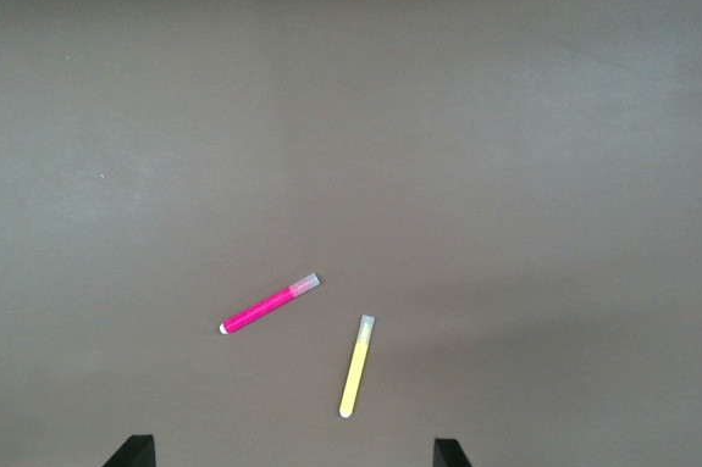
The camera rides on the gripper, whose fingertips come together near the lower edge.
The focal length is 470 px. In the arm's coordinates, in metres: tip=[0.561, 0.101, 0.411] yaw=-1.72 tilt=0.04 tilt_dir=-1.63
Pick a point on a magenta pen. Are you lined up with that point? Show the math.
Magenta pen: pixel (309, 282)
Where the gripper would land: (302, 288)
Gap right in the image ~ 0.008 m
Gap up in the image ~ 0.008 m
Image right, in the arm's axes = (cos(yaw), sin(yaw)) = (cos(-1.72), sin(-1.72)) = (-0.149, -0.989)
Image up, in the arm's axes = (-sin(yaw), cos(yaw)) = (0.989, -0.149)
Move = gap right * image right + gap up * image up = 0.008 * (-0.149, -0.989) + 0.008 * (0.989, -0.149) = (0.007, -0.009) m
Goal = tip + move = (0.561, 0.101) + (0.007, -0.009) = (0.568, 0.092) m
Distance to move = sqrt(0.007**2 + (-0.009)**2) = 0.011 m
Lined up (within 0.02 m)? 0.011 < 0.02, so yes
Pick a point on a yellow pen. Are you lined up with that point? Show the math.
Yellow pen: pixel (366, 324)
Where the gripper would land: (302, 288)
Gap right in the image ~ 0.078 m
Gap up in the image ~ -0.047 m
Image right, in the arm's axes = (cos(yaw), sin(yaw)) = (cos(-1.72), sin(-1.72)) = (-0.149, -0.989)
Image up, in the arm's axes = (-sin(yaw), cos(yaw)) = (0.989, -0.149)
Move = gap right * image right + gap up * image up = 0.078 * (-0.149, -0.989) + (-0.047) * (0.989, -0.149) = (-0.058, -0.070) m
Goal = tip + move = (0.561, 0.101) + (-0.058, -0.070) = (0.503, 0.031) m
Distance to move = sqrt((-0.058)**2 + (-0.070)**2) = 0.091 m
Lined up (within 0.02 m)? 0.091 >= 0.02, so no
